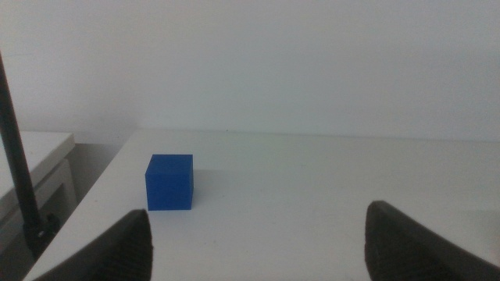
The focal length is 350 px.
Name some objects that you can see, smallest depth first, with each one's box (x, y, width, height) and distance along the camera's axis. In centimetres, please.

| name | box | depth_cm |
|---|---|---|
| blue cube | [145, 155, 49, 56] | 41.7 |
| black pole | [0, 54, 59, 206] | 47.2 |
| white cabinet | [0, 132, 77, 122] | 57.5 |

